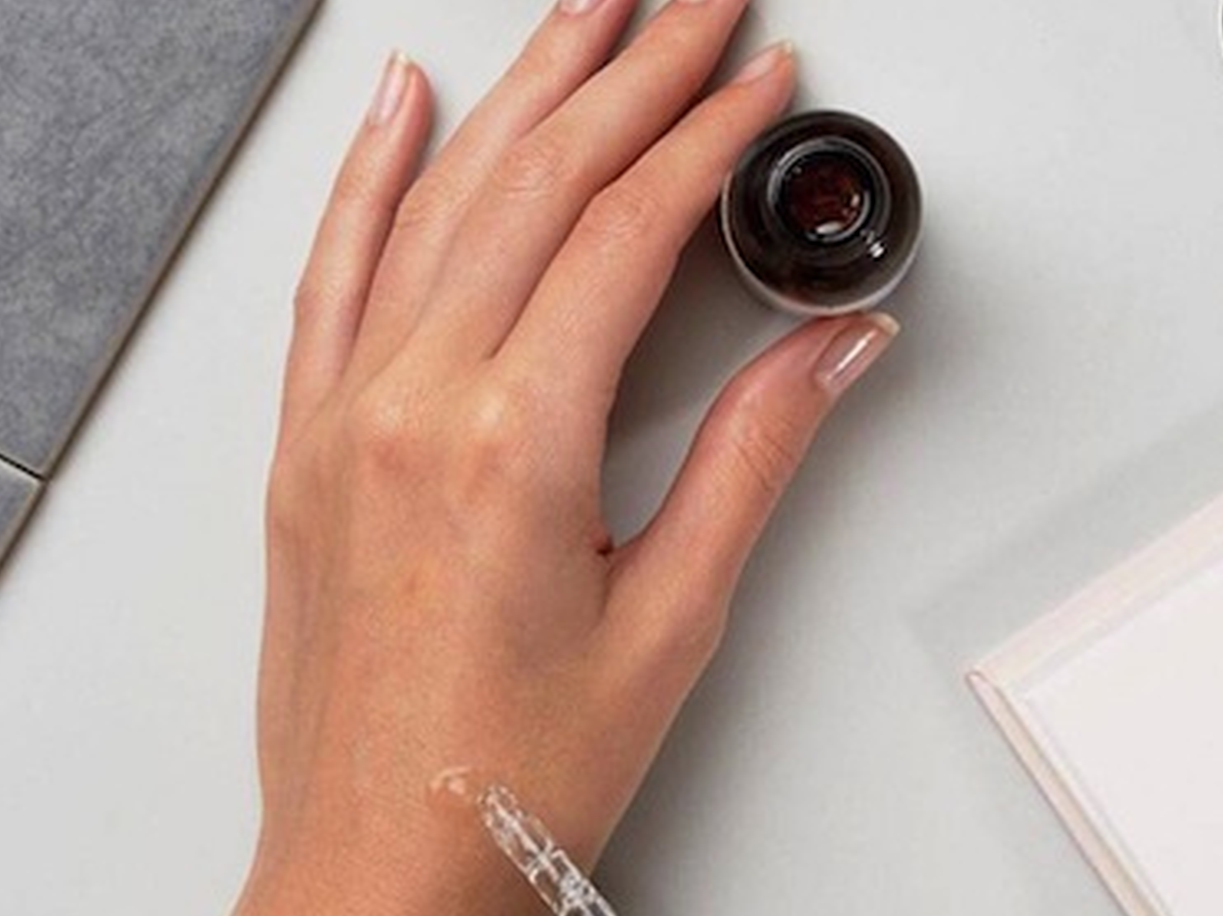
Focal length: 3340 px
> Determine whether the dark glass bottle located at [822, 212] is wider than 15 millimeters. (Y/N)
Y
